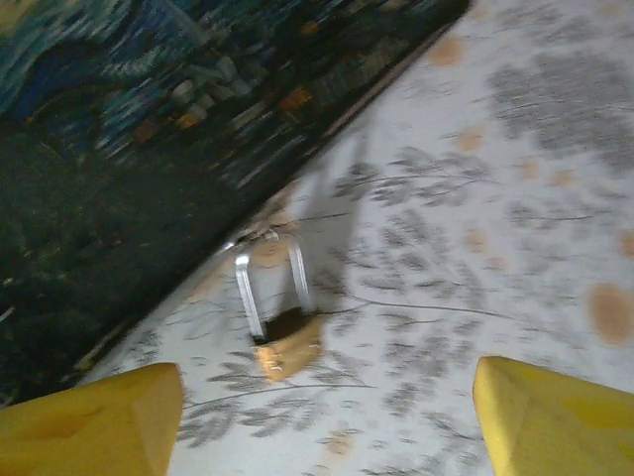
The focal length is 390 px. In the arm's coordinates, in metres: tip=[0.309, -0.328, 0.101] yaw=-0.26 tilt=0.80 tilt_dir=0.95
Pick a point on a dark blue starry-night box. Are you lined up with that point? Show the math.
Dark blue starry-night box: pixel (119, 150)
Where the gripper would land if it went straight down: (270, 369)
Error right in the picture ≈ -0.051 m
Error up in the picture ≈ 0.052 m
Picture right, in the arm's axes = (cos(yaw), sin(yaw)) = (cos(-0.26), sin(-0.26)) = (0.966, -0.257)
Picture up, in the arm's axes = (-sin(yaw), cos(yaw)) = (0.257, 0.966)
Move = error right * picture right + error up * picture up = -0.051 * (0.966, -0.257) + 0.052 * (0.257, 0.966) = (-0.036, 0.063) m
Target = tip + move = (0.309, -0.328) + (-0.036, 0.063) = (0.273, -0.265) m
Distance to move = sqrt((-0.036)^2 + 0.063^2) = 0.073 m
Lined up (within 0.02 m)? 0.073 >= 0.02, so no
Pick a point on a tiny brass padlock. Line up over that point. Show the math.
Tiny brass padlock: pixel (285, 344)
Where the gripper would land if it went straight down: (270, 369)
Error right in the picture ≈ 0.005 m
Error up in the picture ≈ 0.010 m
Picture right, in the arm's axes = (cos(yaw), sin(yaw)) = (cos(-0.26), sin(-0.26)) = (0.966, -0.257)
Picture up, in the arm's axes = (-sin(yaw), cos(yaw)) = (0.257, 0.966)
Move = error right * picture right + error up * picture up = 0.005 * (0.966, -0.257) + 0.010 * (0.257, 0.966) = (0.007, 0.008) m
Target = tip + move = (0.309, -0.328) + (0.007, 0.008) = (0.316, -0.320) m
Distance to move = sqrt(0.007^2 + 0.008^2) = 0.011 m
Lined up already (within 0.02 m)? 0.011 < 0.02, so yes
